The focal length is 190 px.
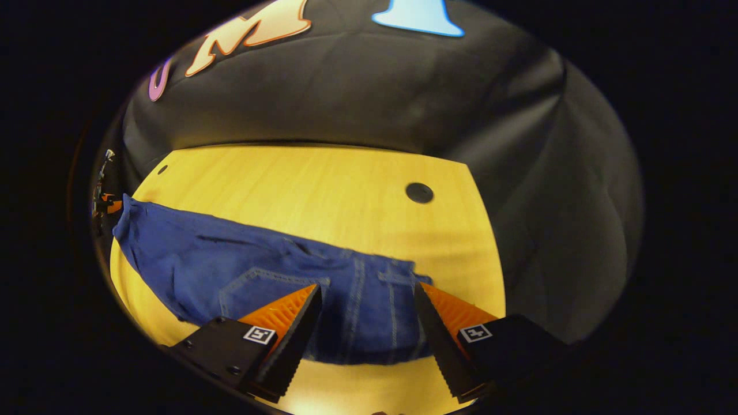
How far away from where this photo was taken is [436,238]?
251mm

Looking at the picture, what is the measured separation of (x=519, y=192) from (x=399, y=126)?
419 mm

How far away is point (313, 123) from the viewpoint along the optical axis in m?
0.311

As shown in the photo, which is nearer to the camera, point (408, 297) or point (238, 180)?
point (408, 297)

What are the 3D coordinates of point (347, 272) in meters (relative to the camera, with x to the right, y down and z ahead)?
(-0.025, 0.078, 0.200)

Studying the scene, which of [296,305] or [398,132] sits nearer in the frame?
[296,305]

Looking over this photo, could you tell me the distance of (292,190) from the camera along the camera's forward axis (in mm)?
292

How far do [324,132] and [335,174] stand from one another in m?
0.107

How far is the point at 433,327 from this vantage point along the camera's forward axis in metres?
0.087

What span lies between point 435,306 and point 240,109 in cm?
48.6

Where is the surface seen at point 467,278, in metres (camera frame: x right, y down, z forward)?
(0.134, 0.103, 0.213)

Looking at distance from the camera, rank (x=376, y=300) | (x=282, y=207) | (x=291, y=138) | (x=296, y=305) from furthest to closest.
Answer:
1. (x=291, y=138)
2. (x=282, y=207)
3. (x=376, y=300)
4. (x=296, y=305)

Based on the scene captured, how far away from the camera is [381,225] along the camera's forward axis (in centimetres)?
25.9

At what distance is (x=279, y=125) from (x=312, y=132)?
77mm

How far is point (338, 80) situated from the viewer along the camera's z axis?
23.4 centimetres

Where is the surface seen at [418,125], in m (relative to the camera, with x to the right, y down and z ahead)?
(0.092, -0.187, 0.308)

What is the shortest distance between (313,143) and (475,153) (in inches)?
14.60

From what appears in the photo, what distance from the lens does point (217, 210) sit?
0.253 m

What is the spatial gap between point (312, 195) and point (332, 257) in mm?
127

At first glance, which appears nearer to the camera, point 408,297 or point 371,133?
point 408,297

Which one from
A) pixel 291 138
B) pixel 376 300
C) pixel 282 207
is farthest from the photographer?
pixel 291 138

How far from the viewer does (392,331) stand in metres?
0.157

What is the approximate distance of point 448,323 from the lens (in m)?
0.082
